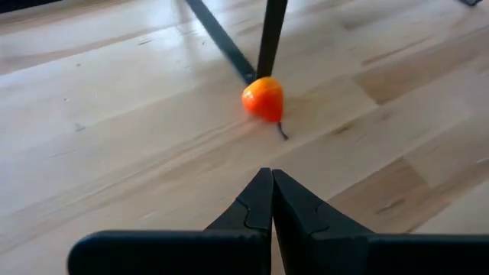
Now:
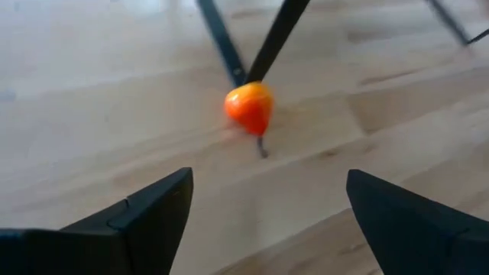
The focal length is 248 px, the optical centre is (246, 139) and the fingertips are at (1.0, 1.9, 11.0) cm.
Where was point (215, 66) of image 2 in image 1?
[229, 76]
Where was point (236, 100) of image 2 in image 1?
[250, 95]
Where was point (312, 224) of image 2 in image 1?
[341, 190]
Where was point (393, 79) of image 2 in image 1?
[396, 52]
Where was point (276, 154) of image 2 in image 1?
[296, 136]
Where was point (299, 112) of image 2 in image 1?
[311, 98]
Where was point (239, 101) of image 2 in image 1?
[253, 95]
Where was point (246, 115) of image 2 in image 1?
[262, 105]
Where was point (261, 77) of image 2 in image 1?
[269, 74]
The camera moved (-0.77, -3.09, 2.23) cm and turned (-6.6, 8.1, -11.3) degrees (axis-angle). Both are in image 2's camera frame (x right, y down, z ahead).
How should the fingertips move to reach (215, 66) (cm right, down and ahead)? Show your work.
In image 1: (229, 76)
Lens distortion: small
Without the rotation = (229, 76) rotated by (6.6, -8.1, 11.3) degrees = (208, 37)
Shift in y = 37 - 66 = -29 px
Pixels from centre = 37 - 139 = -102 px
Depth = (focal length × move down - pixels from centre × move ahead) / shift = (248 × (-3.09) - (-102) × 2.23) / (-29) = (-766.32 - (-227.46)) / (-29) = -538.86 / (-29) = 18.6 cm
Right of the camera = (x - centre x) × depth / focal length = (215 - 246) × 18.6 / 248 = -2.3 cm
Down from the camera = (y - centre y) × depth / focal length = (66 - 139) × 18.6 / 248 = -5.5 cm
From the fingertips = (right, down, depth) - fingertips = (-2.3, -5.5, 18.6) - (1.0, 1.9, 11.0) = (-3.3, -7.4, 7.6) cm
Between the fingers? no
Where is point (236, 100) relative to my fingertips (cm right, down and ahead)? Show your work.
In image 1: (250, 95)
Lens distortion: small
Without the rotation = (250, 95) rotated by (6.6, -8.1, 11.3) degrees = (226, 63)
Shift in y = 63 - 100 = -37 px
Pixels from centre = 63 - 139 = -76 px
Depth = (focal length × move down - pixels from centre × move ahead) / shift = (248 × (-3.09) - (-76) × 2.23) / (-37) = (-766.32 - (-169.48)) / (-37) = -596.84 / (-37) = 16.1 cm
Right of the camera = (x - centre x) × depth / focal length = (236 - 246) × 16.1 / 248 = -0.6 cm
Down from the camera = (y - centre y) × depth / focal length = (100 - 139) × 16.1 / 248 = -2.5 cm
From the fingertips = (right, down, depth) - fingertips = (-0.6, -2.5, 16.1) - (1.0, 1.9, 11.0) = (-1.6, -4.4, 5.1) cm
Between the fingers? no
